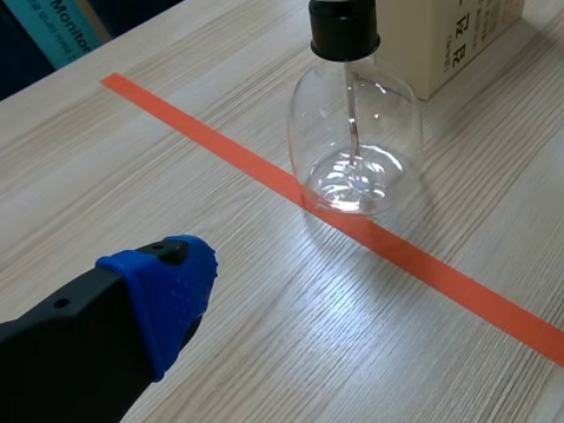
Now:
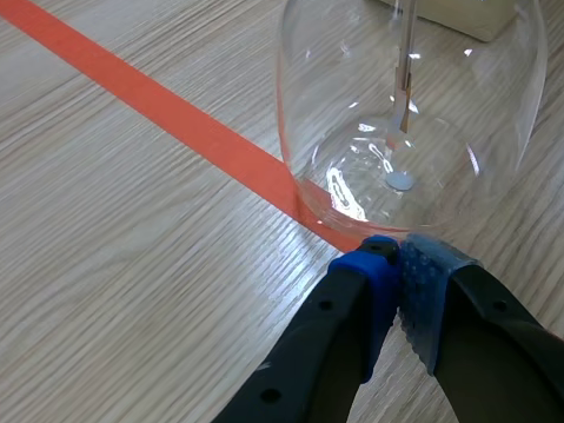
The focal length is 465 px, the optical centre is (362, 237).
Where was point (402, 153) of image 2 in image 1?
[362, 170]
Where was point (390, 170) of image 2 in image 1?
[355, 179]
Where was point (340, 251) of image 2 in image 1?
[326, 222]
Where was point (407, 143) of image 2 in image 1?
[365, 163]
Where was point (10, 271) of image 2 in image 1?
[148, 237]
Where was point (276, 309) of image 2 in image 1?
[289, 251]
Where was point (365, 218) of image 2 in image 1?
[340, 206]
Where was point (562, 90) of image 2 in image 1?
[464, 128]
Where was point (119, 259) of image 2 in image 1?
[205, 230]
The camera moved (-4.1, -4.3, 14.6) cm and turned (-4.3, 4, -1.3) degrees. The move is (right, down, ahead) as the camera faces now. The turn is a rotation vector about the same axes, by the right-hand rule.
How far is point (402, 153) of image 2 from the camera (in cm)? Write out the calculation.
Match in image 1: (362, 170)
Lens distortion: small
Without the rotation = (362, 170) rotated by (4.3, -4, 1.3) degrees = (331, 133)
Shift in x = 331 - 402 = -71 px
Pixels from centre = 331 - 362 = -31 px
Depth = (focal length × move right - pixels from centre × move ahead) / shift = (465 × (-4.1) - (-31) × 14.6) / (-71) = (-1906.5 - (-452.6)) / (-71) = -1453.9 / (-71) = 20.5 cm
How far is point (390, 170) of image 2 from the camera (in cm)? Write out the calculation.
Match in image 1: (355, 179)
Lens distortion: small
Without the rotation = (355, 179) rotated by (4.3, -4, 1.3) degrees = (324, 142)
Shift in x = 324 - 390 = -66 px
Pixels from centre = 324 - 362 = -38 px
Depth = (focal length × move right - pixels from centre × move ahead) / shift = (465 × (-4.1) - (-38) × 14.6) / (-66) = (-1906.5 - (-554.8)) / (-66) = -1351.7 / (-66) = 20.5 cm
